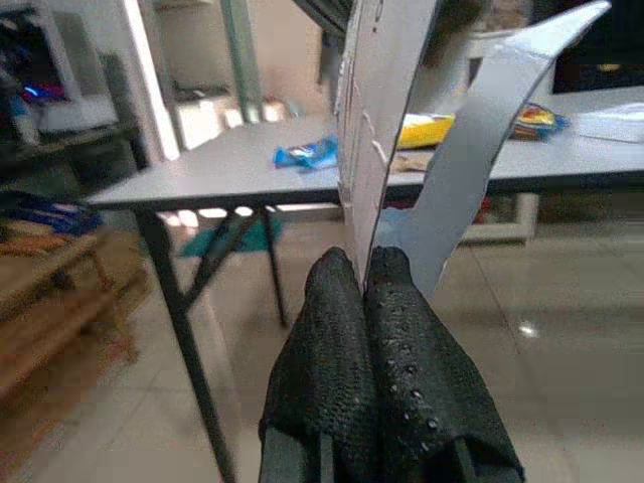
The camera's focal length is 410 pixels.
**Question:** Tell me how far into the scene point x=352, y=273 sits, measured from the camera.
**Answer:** About 9 centimeters.

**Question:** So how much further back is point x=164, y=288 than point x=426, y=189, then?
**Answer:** About 58 centimeters.

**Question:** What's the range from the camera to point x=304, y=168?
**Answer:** About 56 centimeters.

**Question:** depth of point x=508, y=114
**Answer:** About 10 centimeters.

